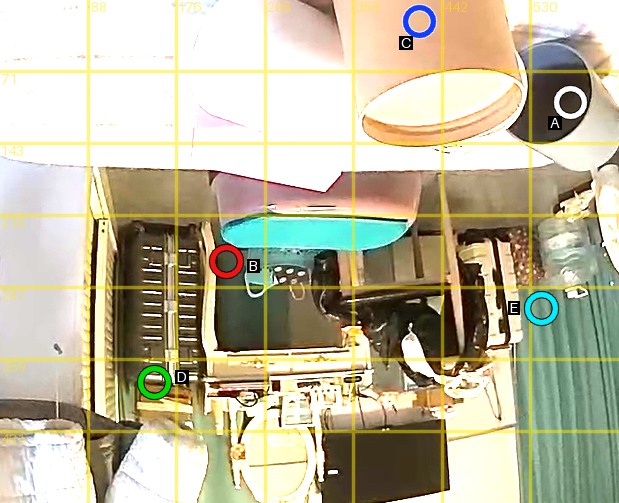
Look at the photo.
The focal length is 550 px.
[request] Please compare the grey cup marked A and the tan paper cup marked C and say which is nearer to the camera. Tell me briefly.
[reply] Going with the tan paper cup.
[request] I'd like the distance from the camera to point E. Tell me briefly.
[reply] About 134.9 inches from the camera.
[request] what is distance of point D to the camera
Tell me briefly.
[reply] I'd estimate 89.4 inches.
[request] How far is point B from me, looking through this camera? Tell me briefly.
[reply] 101.9 inches, roughly.
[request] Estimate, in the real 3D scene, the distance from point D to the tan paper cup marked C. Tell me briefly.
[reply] Close to 90.3 inches.
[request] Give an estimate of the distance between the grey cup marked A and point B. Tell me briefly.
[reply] Around 90.6 inches, point to point.
